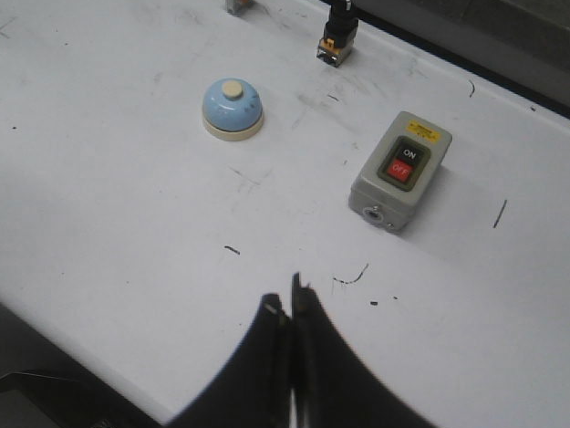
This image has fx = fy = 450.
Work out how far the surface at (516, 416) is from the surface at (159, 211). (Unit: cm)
Approximately 33.4 cm

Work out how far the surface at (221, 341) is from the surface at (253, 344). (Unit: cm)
Approximately 28.2 cm

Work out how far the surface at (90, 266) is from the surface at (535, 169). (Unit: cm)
Approximately 43.8 cm

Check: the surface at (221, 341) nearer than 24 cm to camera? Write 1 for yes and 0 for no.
0

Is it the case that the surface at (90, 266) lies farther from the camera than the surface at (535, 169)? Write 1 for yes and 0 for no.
0

